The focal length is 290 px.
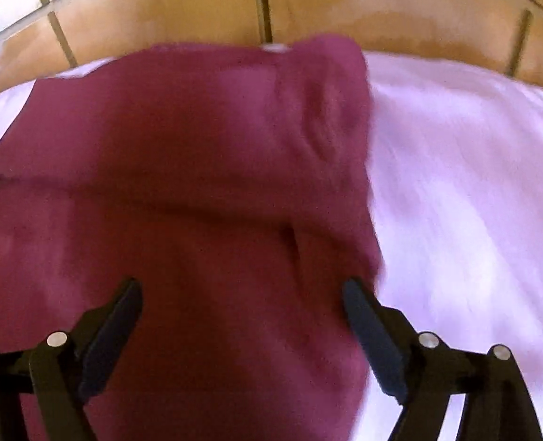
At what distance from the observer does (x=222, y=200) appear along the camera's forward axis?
0.165 metres

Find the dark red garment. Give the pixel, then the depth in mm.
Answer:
[166,220], 168 mm

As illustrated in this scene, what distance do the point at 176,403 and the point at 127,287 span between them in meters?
0.067

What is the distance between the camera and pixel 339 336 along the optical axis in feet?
0.424

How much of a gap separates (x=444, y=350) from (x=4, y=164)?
35.3 cm

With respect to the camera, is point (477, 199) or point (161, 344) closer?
point (161, 344)

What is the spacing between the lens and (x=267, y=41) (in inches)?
14.38

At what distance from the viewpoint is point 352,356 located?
12.5 centimetres

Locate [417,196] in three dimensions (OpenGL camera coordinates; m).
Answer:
(0.100, 0.015, -0.181)

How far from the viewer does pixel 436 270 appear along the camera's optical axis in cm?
15.3

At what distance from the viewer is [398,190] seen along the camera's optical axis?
0.185m

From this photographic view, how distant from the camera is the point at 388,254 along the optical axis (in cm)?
16.2

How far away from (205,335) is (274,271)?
0.158 feet

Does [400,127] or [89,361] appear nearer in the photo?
[89,361]

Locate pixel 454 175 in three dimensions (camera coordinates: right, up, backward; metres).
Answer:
(0.140, 0.031, -0.187)

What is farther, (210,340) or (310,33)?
(310,33)

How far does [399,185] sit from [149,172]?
0.168 metres

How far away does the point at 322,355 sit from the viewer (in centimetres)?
12.6
